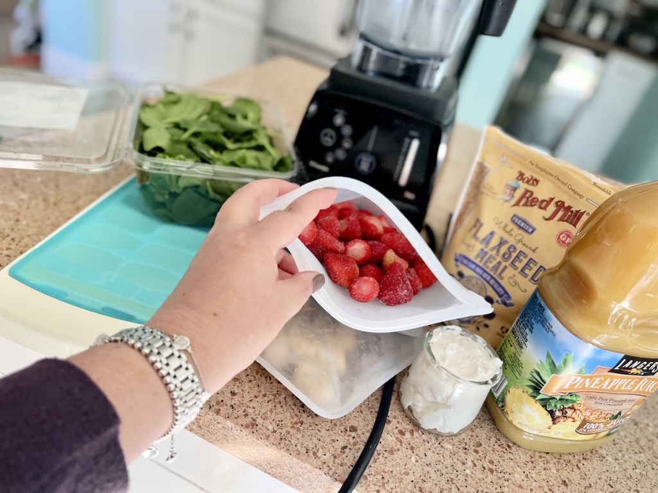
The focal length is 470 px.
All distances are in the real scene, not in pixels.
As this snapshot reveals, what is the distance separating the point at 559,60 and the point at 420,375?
2.90 meters

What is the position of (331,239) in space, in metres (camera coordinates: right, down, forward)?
(0.00, -0.01, 0.59)

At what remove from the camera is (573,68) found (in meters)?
2.83

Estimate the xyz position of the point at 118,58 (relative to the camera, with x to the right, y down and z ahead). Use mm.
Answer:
(-1266, -1134, 2803)

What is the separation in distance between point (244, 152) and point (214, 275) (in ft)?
1.25

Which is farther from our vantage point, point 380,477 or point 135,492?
point 135,492

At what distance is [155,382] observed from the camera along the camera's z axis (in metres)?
0.38

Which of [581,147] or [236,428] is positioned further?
[581,147]

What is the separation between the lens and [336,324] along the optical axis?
0.60 metres

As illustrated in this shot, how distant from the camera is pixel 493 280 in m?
0.65

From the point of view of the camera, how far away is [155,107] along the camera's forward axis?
0.81 m

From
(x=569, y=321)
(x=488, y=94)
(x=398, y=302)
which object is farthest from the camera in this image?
(x=488, y=94)

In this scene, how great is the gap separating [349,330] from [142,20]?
264 centimetres

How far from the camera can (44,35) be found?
2.86 meters

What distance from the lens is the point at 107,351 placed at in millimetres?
384

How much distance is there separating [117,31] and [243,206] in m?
2.78

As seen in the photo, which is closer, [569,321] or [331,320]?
[569,321]

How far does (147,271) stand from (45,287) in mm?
124

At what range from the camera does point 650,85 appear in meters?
2.70

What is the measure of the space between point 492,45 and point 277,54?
1.33 metres

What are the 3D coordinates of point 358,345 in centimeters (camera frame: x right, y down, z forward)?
(4, 13, 59)

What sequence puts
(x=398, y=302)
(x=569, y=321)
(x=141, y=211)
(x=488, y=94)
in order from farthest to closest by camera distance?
(x=488, y=94) → (x=141, y=211) → (x=398, y=302) → (x=569, y=321)

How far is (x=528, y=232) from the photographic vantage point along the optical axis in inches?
24.1
